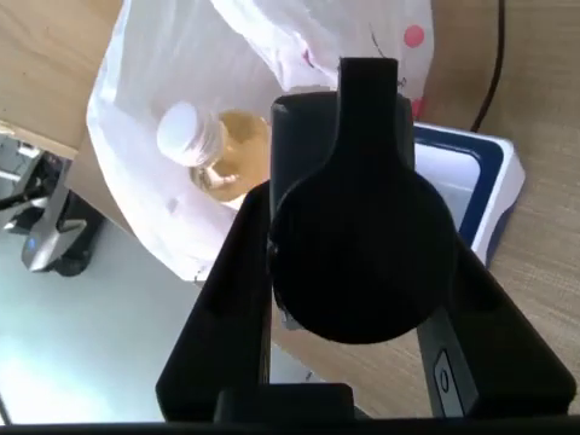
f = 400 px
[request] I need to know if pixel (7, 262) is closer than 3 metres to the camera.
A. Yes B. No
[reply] A
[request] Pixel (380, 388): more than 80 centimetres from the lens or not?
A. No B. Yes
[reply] A
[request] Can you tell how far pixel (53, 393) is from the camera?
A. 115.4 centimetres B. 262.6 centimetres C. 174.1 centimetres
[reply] C
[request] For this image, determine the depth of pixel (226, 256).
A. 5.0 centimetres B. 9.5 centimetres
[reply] B
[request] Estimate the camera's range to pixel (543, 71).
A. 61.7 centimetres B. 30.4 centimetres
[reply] B
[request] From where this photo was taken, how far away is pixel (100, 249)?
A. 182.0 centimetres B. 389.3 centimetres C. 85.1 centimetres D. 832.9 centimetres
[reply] A
